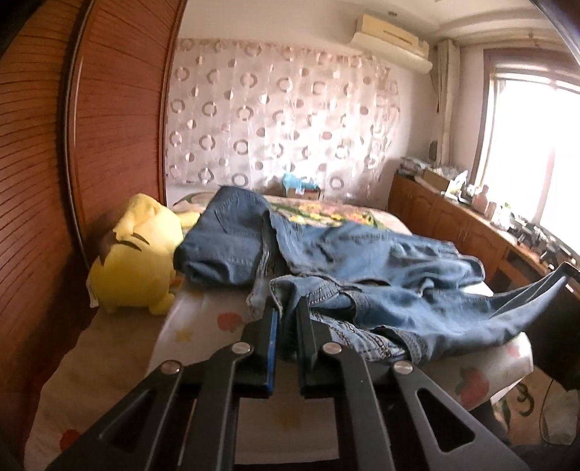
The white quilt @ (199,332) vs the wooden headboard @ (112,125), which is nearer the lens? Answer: white quilt
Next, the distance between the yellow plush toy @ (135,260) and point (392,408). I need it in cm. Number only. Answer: 55.3
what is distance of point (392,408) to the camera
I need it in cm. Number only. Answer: 5.1
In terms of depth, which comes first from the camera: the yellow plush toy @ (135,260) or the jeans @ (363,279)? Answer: jeans
